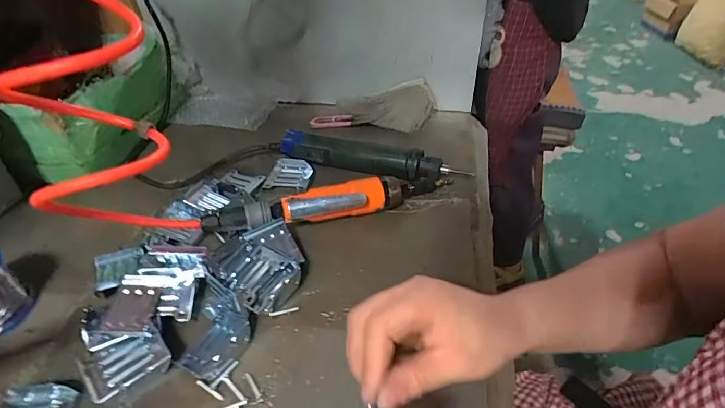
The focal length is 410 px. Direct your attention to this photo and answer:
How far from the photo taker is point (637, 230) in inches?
57.92

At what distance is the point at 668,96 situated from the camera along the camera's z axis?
2.187 meters

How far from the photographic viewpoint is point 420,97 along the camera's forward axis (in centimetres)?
65.1

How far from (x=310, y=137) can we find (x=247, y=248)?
204 mm

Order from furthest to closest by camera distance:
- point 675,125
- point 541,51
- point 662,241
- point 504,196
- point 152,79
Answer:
point 675,125 → point 504,196 → point 541,51 → point 152,79 → point 662,241

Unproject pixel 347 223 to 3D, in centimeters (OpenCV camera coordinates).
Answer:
(-1.8, 2.3, 48.0)

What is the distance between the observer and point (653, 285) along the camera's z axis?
1.053 ft

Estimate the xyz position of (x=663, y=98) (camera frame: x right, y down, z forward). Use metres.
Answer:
(1.605, -0.562, 2.184)

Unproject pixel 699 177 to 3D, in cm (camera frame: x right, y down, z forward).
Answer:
(136.1, -10.8, 165.0)

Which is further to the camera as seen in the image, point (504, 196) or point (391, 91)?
point (504, 196)

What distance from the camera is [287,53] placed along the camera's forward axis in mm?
669

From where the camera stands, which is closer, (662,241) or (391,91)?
(662,241)

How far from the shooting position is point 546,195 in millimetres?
1613

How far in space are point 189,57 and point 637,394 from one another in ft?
2.552

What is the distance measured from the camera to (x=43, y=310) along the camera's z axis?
16.29 inches

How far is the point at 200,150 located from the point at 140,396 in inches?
14.37

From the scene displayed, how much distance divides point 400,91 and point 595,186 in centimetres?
134.4

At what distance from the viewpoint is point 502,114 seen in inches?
35.34

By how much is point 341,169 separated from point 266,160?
10.6cm

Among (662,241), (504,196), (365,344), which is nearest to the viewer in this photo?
(365,344)

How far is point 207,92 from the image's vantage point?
728mm

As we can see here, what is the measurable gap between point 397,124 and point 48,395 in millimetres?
515

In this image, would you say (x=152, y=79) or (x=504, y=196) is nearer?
(x=152, y=79)
